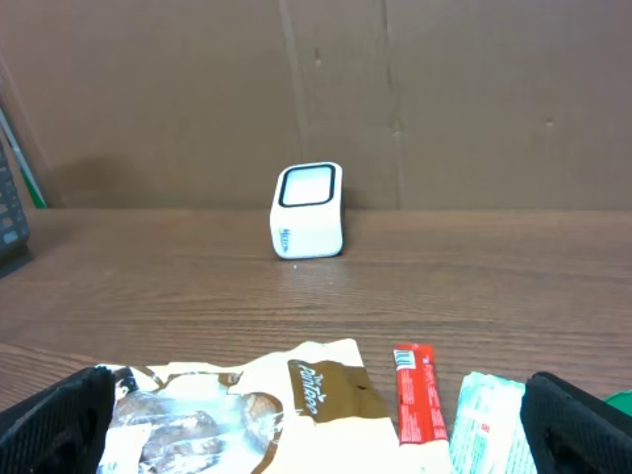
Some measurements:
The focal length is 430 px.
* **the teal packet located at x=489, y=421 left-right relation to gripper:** right
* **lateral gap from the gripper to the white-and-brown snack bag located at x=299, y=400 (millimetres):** left by 15
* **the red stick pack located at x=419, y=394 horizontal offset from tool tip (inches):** right by 2.7
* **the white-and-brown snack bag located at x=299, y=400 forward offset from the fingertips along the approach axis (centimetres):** 14.9
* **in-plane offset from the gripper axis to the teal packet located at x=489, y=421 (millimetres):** right by 103, down by 141
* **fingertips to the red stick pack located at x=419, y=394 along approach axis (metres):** 0.152
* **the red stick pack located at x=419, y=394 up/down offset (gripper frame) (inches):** down by 6.0
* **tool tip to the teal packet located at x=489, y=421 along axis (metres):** 0.118
